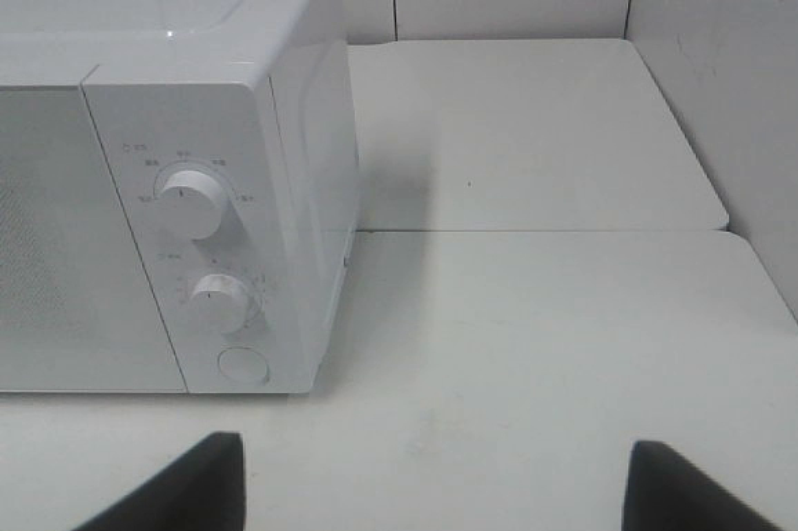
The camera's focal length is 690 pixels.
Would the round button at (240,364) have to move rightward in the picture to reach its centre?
yes
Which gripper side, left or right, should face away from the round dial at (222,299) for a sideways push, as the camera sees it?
right
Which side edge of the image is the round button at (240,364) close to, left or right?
left
